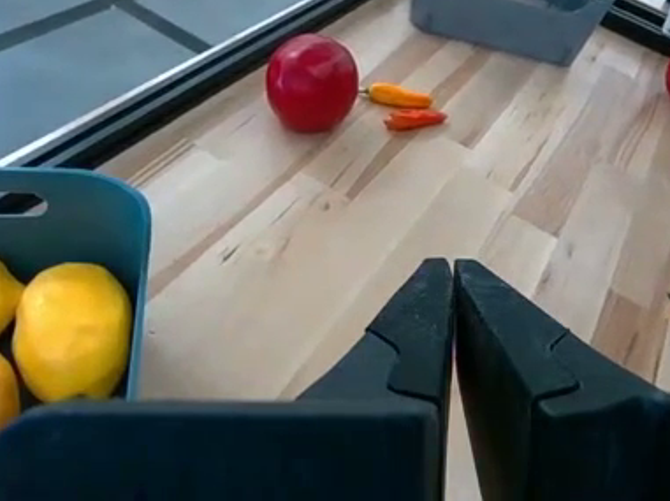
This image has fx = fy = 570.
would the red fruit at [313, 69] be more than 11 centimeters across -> No
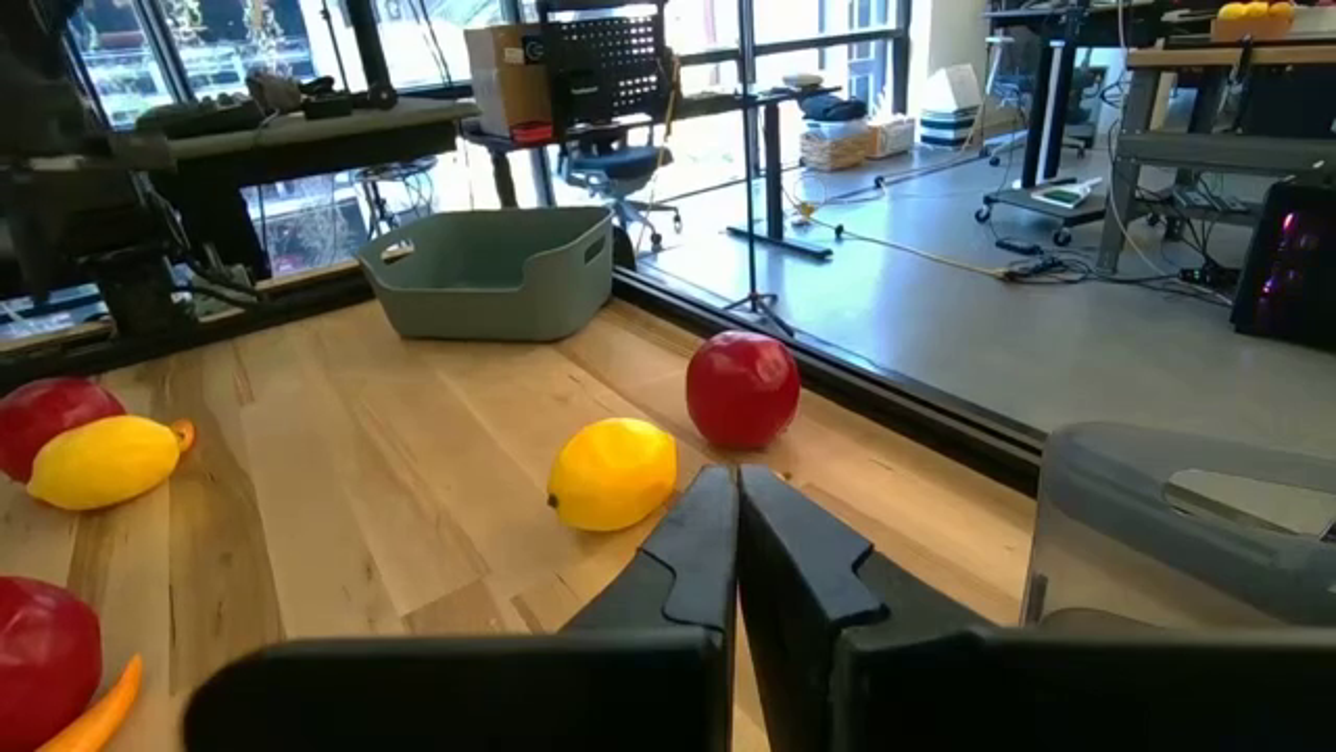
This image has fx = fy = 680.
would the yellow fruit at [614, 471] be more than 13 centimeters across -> No
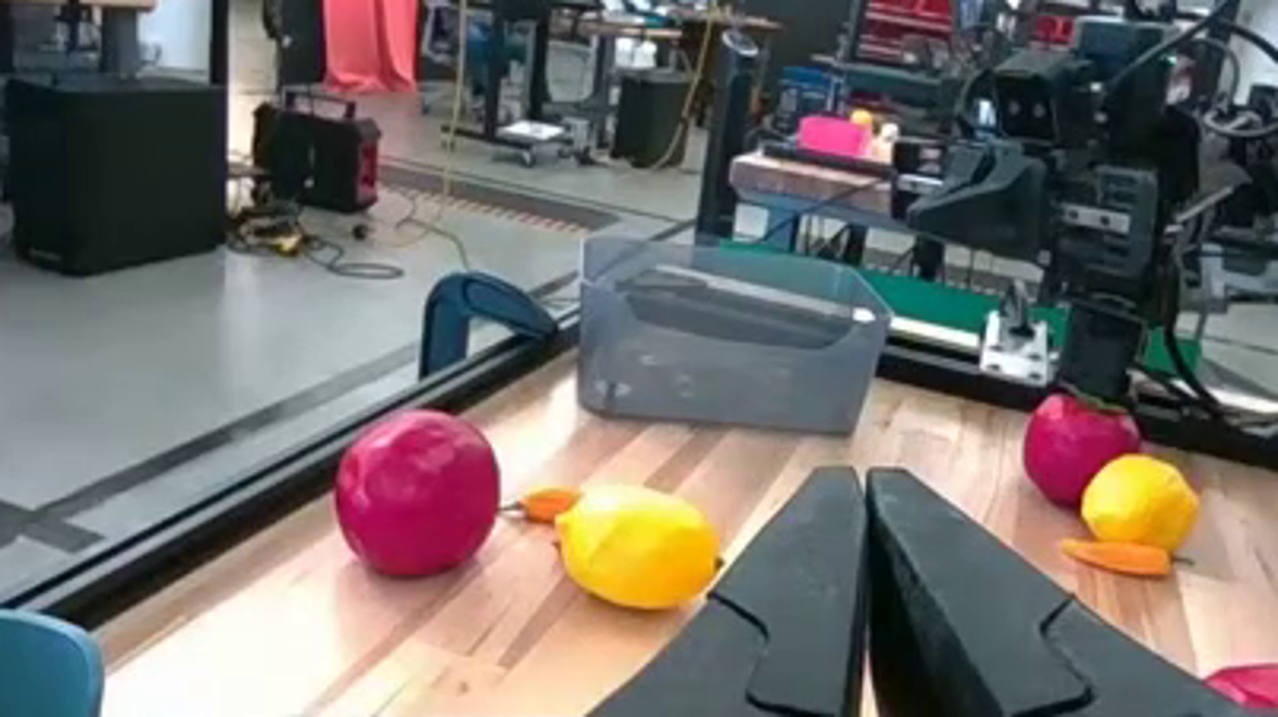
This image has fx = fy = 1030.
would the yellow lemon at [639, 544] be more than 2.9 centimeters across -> Yes
